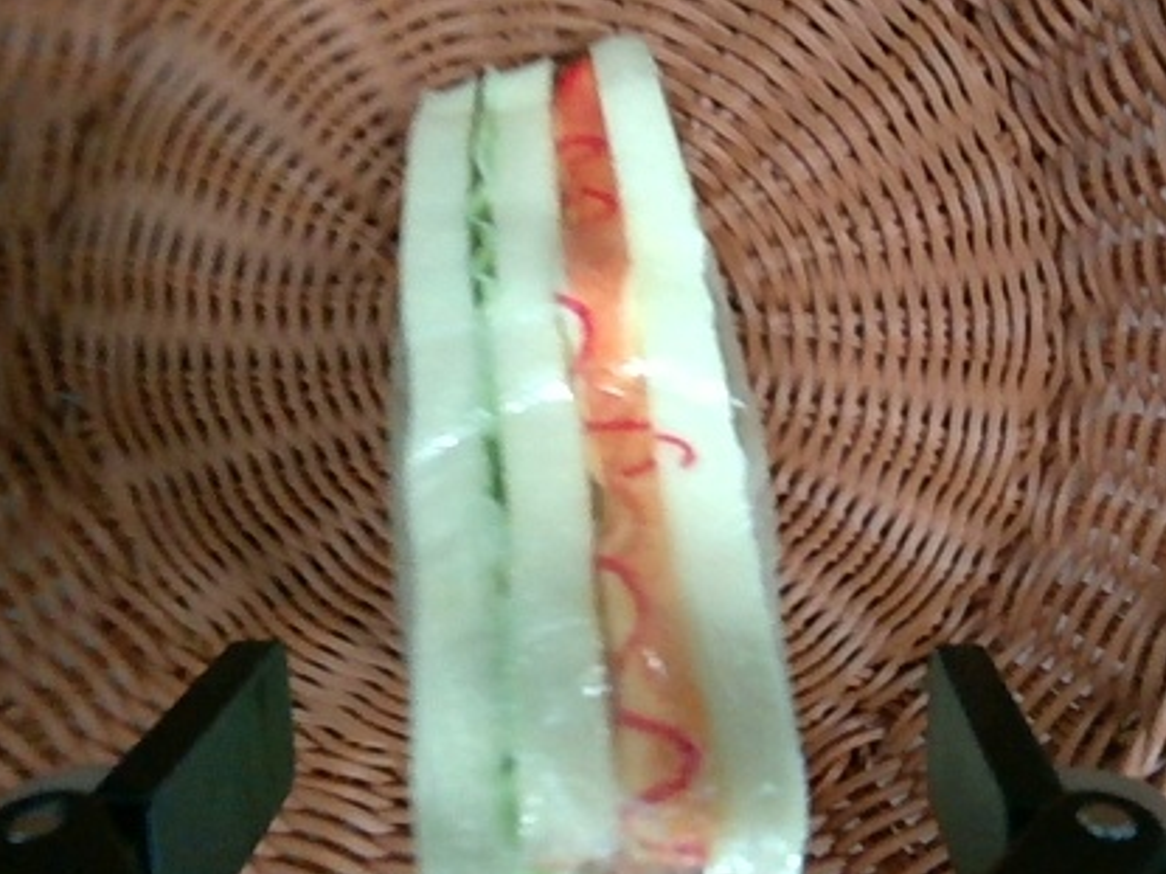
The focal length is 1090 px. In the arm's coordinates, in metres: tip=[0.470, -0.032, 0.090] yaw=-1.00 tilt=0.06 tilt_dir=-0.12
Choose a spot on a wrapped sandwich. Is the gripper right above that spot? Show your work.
Wrapped sandwich: at (594, 560)
Going straight down, the gripper lands at: (618, 667)
Offset right in the image ≈ -0.002 m
Offset up in the image ≈ 0.020 m
Image right, in the arm's axes = (cos(yaw), sin(yaw)) = (cos(-1.00), sin(-1.00)) = (0.540, -0.841)
Image up, in the arm's axes = (-sin(yaw), cos(yaw)) = (0.841, 0.540)
Move = offset right × image right + offset up × image up = -0.002 × (0.540, -0.841) + 0.020 × (0.841, 0.540) = (0.016, 0.012) m
New position = tip + move = (0.470, -0.032) + (0.016, 0.012) = (0.486, -0.020) m
Distance to move = √(0.016² + 0.012²) = 0.02000 m
Lined up (within 0.02 m)? 0.02000 ≥ 0.02, so no
